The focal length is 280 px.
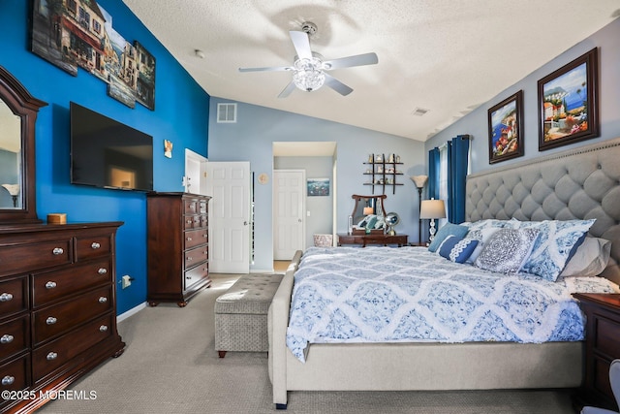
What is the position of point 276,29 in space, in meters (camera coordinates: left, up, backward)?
(0.34, 1.81, -2.88)

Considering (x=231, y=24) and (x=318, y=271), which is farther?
(x=231, y=24)

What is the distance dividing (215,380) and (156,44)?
3.89 m

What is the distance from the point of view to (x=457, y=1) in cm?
208

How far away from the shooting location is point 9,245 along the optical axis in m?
1.45

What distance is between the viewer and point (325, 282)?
1814 mm

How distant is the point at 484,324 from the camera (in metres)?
1.66

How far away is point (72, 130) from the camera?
223 cm

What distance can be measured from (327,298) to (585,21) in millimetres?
2643

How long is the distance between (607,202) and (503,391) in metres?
1.45

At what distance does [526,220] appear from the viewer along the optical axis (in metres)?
2.64

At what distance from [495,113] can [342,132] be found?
257cm

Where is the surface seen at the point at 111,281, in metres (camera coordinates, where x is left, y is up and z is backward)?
(1.52, -0.57, -2.18)

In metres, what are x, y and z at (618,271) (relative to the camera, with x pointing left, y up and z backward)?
(-2.03, -0.43, -1.86)

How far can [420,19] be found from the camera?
234cm

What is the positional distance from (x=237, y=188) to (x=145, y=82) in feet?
7.43

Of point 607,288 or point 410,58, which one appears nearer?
point 607,288

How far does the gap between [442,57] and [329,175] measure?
13.1 ft

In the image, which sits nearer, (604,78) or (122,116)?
(604,78)

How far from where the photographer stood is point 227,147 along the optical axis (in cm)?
534

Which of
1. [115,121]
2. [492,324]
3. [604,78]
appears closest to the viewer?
[492,324]

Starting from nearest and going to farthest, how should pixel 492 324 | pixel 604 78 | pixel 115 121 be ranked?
pixel 492 324 → pixel 604 78 → pixel 115 121

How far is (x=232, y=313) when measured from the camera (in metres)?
2.19
